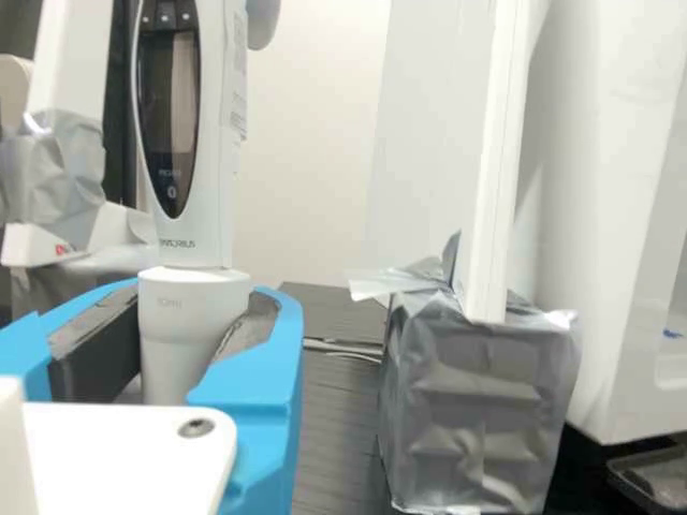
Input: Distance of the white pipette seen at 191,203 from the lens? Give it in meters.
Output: Approximately 0.111 m
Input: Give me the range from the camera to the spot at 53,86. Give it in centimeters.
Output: Approximately 28.2 cm
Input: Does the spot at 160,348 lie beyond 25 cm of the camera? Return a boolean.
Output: False
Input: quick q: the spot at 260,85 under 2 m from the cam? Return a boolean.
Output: True
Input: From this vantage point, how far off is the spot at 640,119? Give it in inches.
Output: Approximately 9.9 in
